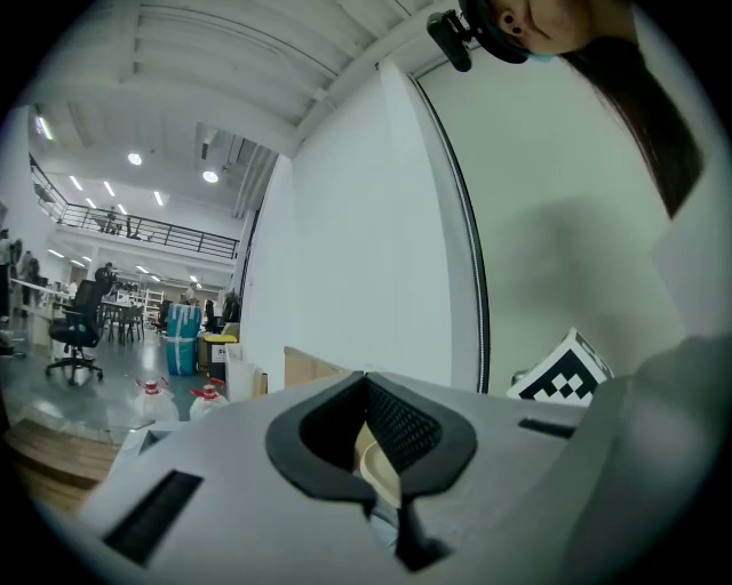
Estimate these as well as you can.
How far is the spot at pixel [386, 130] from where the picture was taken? 48.2 cm.
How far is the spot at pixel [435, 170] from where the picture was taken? 32.6 cm.
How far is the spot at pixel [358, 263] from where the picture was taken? 45.5 cm.
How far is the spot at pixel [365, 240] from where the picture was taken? 44.7 cm.
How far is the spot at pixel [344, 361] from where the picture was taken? 43.7 cm.
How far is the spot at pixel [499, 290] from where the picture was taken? 38.3 cm.
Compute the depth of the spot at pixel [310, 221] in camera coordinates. 76.4 cm.
